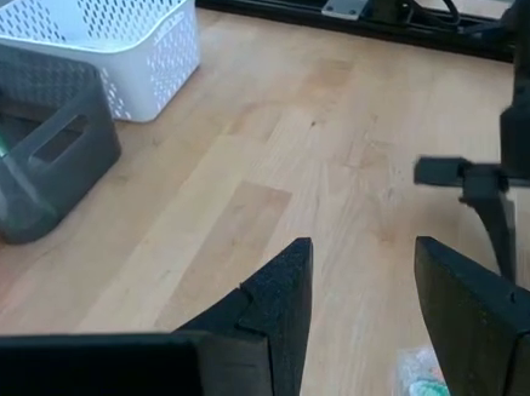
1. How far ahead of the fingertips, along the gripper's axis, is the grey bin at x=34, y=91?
Looks like 27.8 centimetres.
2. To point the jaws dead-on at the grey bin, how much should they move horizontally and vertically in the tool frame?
It needs 28.6 centimetres to the left and 1.1 centimetres up.
